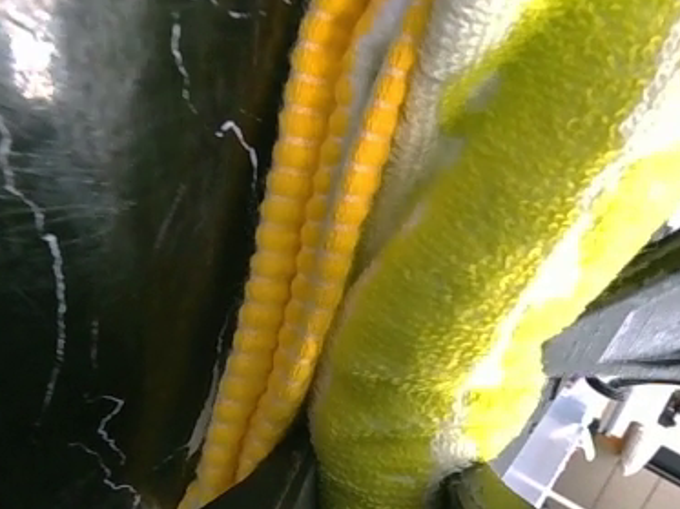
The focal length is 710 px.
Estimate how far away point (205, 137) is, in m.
0.090
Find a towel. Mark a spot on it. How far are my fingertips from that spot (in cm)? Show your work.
Where the fingertips would meet: pixel (381, 440), depth: about 14.9 cm
Towel: pixel (524, 75), depth: about 8.3 cm
Ahead = object depth - fingertip depth = 8.3 - 14.9 = -6.6 cm
Right of the fingertips: about 1.7 cm
Down from the fingertips: about -5.1 cm
Distance = sqrt(ahead^2 + right^2 + down^2) = sqrt((-6.6)^2 + 1.7^2 + (-5.1)^2) = 8.5 cm
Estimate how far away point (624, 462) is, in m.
3.849
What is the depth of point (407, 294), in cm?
9.8
